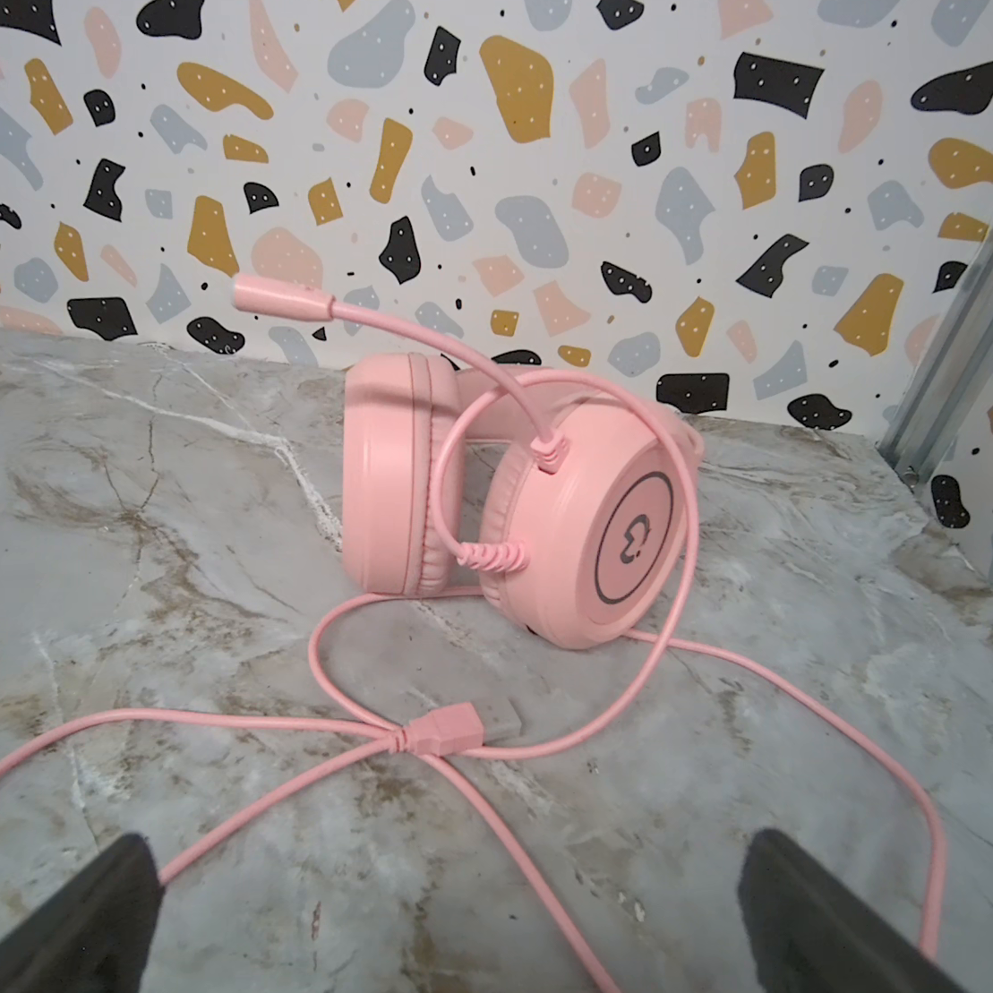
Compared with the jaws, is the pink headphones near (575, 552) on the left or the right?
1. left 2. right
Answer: 2
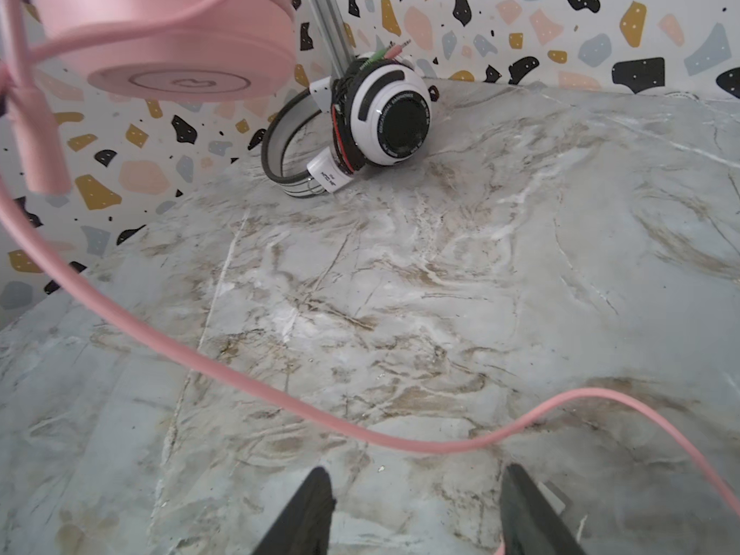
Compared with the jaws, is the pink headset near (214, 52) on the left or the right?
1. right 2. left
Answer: 2
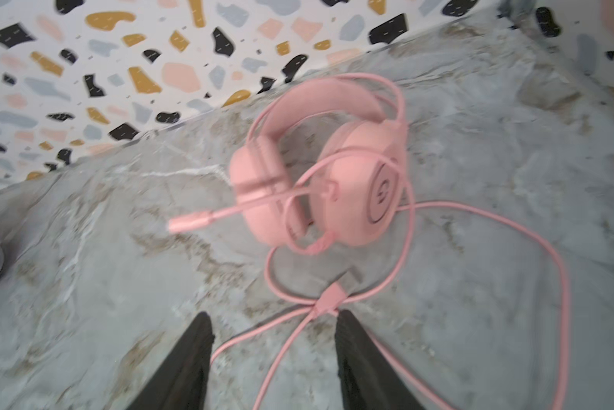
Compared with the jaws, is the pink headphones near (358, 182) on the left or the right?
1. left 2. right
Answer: 2
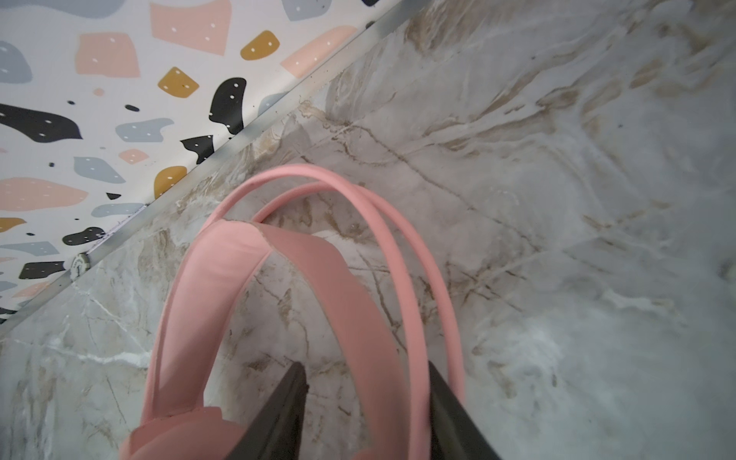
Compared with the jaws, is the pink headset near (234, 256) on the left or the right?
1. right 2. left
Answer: 2
